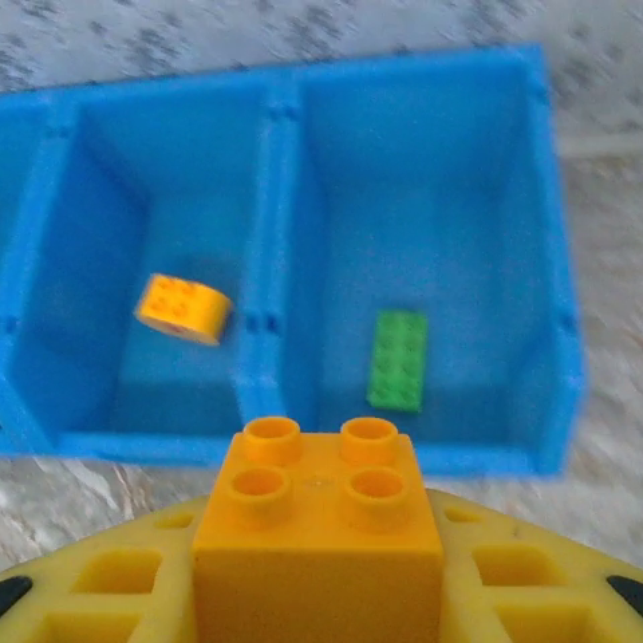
Query: nearer the camera? the orange-yellow brick at <318, 545> or the blue bin at <335, 193>
Result: The orange-yellow brick.
Query: How wide is the green brick at <395, 389>, so I know how far to open the claw? (in cm) Don't use digits.
Result: Three centimetres.
Query: I want to know how far the green brick at <395, 389> is from the camera. (in cm) Don't use digits.
Result: Thirty-three centimetres.
Query: how long the green brick at <395, 389> is? (in cm) Don't use digits.
Result: Seven centimetres.
